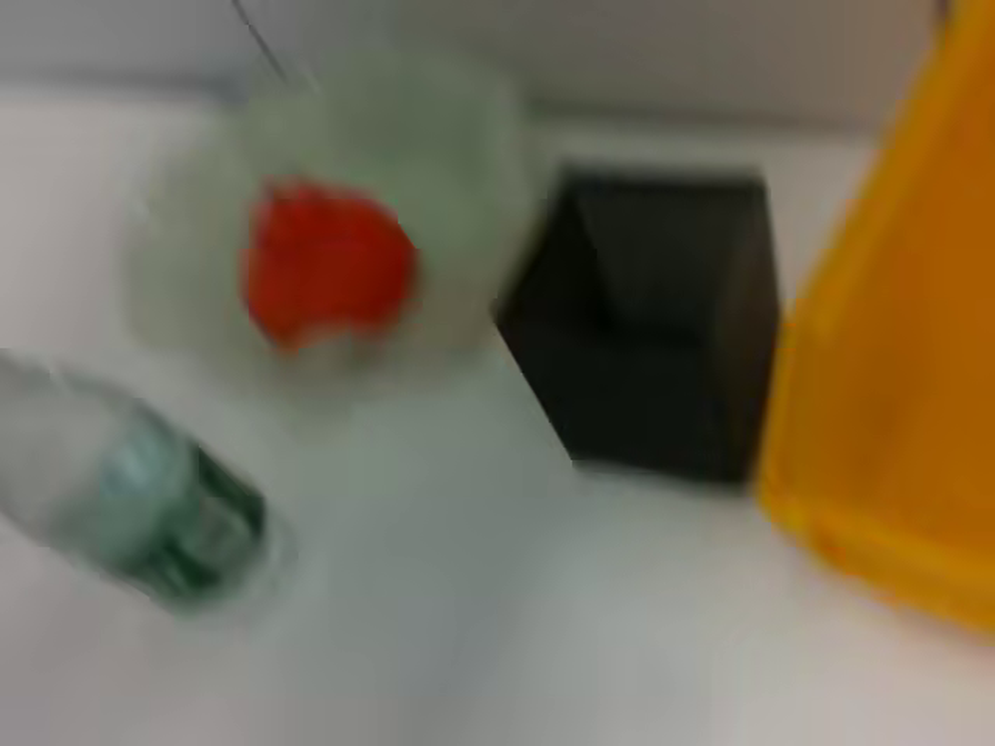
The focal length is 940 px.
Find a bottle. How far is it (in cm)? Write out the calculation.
Pixel: (104, 482)
Edges: (79, 558), (153, 410)
Size in pixels = √((153 - 79)² + (558 - 410)²) = 165 px
Physical size ≈ 5.8 cm
Depth = focal length · physical size / size in pixels = 940 · 5.8 / 165 = 33.0 cm
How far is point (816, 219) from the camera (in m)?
0.44
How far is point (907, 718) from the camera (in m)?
0.30
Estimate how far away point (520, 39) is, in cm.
49.7
